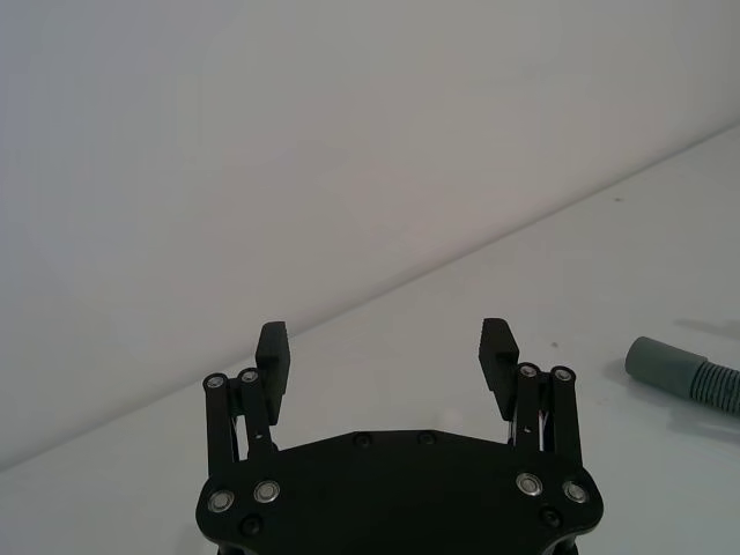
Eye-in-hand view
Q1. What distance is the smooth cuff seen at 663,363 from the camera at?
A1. 279 mm

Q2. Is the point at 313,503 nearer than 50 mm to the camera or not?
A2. no

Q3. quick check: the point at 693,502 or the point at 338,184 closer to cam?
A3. the point at 693,502

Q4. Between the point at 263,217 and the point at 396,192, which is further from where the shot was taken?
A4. the point at 396,192

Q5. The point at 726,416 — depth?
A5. 262 mm

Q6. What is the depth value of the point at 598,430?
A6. 260 mm

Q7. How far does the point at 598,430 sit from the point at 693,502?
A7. 53 mm

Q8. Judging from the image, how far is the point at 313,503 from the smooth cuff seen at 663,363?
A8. 268 mm

